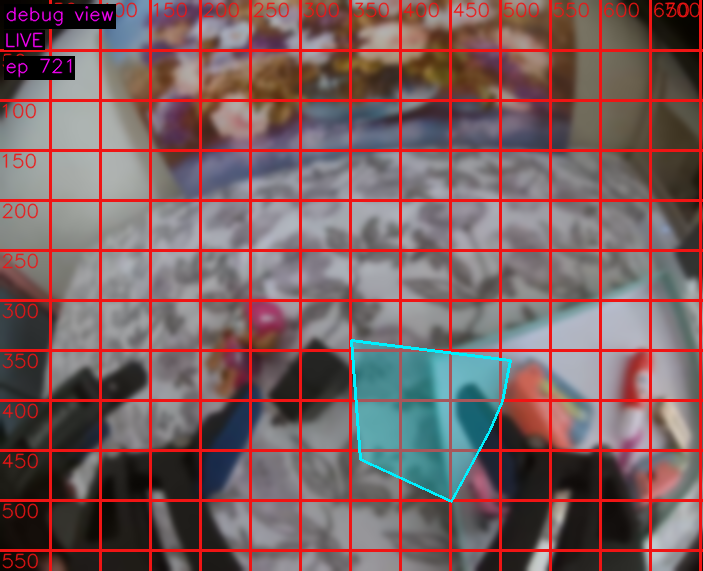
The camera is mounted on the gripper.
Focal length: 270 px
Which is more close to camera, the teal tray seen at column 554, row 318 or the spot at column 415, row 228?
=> The teal tray seen at column 554, row 318
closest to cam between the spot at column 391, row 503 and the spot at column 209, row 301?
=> The spot at column 391, row 503
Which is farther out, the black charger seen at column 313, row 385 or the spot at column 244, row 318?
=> The spot at column 244, row 318
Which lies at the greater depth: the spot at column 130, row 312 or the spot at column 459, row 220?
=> The spot at column 130, row 312
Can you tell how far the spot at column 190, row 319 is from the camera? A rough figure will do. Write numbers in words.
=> Twenty-five centimetres
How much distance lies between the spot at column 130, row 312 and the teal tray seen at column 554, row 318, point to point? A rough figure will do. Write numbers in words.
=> Forty-eight centimetres
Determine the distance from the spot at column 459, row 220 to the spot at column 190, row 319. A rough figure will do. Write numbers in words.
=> Twenty-nine centimetres
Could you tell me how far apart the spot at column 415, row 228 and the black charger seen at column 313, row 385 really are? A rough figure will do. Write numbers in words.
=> Seventeen centimetres
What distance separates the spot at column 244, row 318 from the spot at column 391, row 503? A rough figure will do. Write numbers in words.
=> Eighteen centimetres
